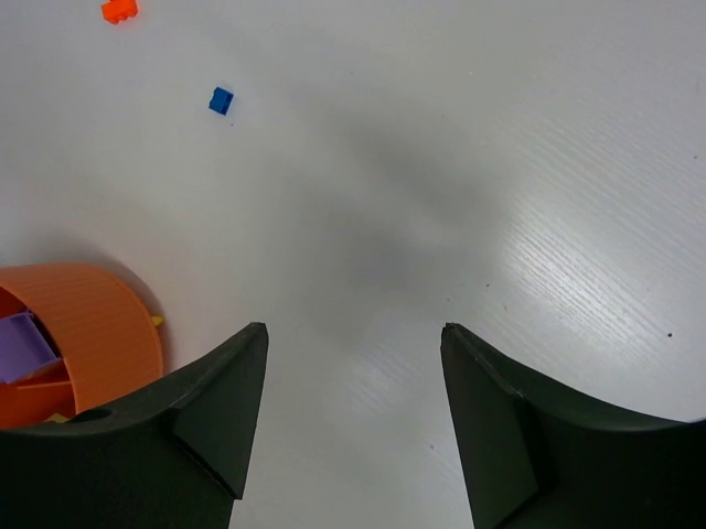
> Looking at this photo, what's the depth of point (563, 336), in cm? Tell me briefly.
The range from the camera to point (563, 336) is 26.5cm.
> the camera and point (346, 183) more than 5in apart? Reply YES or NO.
YES
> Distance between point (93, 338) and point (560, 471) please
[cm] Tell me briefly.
Straight-line distance, point (93, 338) to point (560, 471): 27.7cm.
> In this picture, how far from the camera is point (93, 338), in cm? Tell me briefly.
The distance from the camera to point (93, 338) is 26.2cm.
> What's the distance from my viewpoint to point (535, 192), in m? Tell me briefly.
From where the picture was taken, point (535, 192) is about 0.259m away.
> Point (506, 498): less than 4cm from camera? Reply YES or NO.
NO
